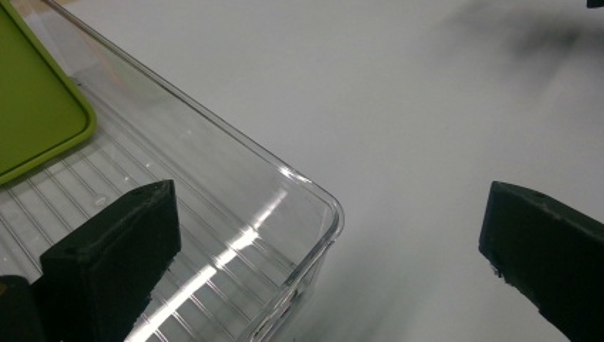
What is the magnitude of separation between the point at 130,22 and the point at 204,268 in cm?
26.9

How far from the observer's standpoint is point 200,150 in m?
0.207

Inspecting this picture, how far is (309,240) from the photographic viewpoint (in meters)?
0.173

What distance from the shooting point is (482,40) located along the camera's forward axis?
1.090ft

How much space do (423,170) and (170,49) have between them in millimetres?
238

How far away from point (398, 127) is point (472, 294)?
124mm

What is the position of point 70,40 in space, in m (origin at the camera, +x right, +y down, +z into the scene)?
(-0.205, -0.115, 0.272)

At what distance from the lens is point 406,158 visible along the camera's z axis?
0.216 m

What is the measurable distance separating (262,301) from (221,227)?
47 mm

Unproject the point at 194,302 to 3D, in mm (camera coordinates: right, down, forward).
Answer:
(-51, 64, 147)

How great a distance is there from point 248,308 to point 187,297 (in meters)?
0.030

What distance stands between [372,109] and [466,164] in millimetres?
80

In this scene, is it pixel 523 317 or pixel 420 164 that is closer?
pixel 523 317

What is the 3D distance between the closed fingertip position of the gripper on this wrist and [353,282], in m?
0.072

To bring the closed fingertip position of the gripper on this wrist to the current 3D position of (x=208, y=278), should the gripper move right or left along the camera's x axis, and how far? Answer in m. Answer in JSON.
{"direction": "left", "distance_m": 0.057}

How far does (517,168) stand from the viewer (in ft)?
0.719

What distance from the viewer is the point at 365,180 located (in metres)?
0.202

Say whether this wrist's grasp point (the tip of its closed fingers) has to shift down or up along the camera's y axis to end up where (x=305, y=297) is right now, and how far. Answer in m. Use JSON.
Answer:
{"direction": "down", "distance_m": 0.057}

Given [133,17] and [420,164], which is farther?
[133,17]

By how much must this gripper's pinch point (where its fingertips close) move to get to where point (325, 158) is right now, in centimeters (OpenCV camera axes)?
(0.6, -1.4, 9.8)

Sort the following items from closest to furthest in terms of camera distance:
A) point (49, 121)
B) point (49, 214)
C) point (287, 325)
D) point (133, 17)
1. point (287, 325)
2. point (49, 214)
3. point (49, 121)
4. point (133, 17)

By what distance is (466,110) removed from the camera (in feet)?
0.838

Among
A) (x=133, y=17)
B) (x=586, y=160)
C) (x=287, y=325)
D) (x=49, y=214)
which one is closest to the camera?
(x=287, y=325)

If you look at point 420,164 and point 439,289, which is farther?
point 420,164

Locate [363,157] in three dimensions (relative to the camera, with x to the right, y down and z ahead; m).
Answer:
(0.044, -0.009, 0.214)

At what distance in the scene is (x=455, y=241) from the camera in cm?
17.9

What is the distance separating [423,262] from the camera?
17.0cm
